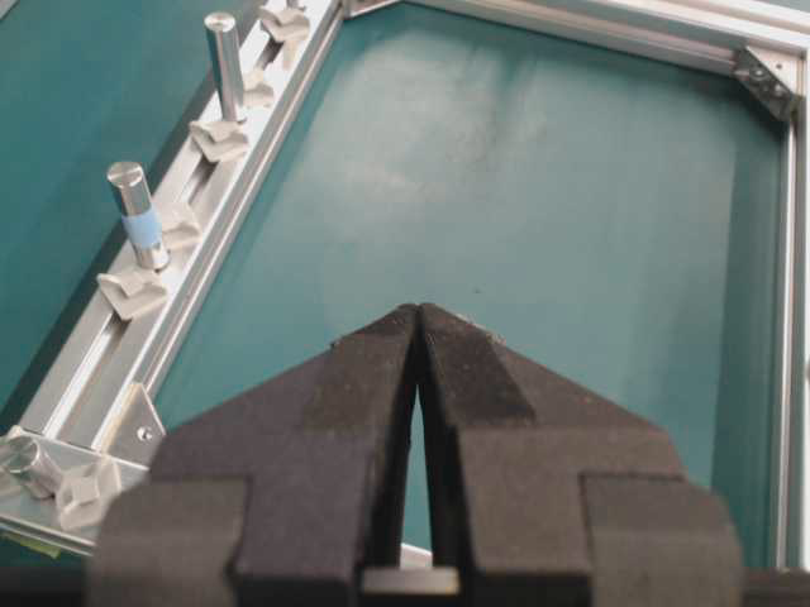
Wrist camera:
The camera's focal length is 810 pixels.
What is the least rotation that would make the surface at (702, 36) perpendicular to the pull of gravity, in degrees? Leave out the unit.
84
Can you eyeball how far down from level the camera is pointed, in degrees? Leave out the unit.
58
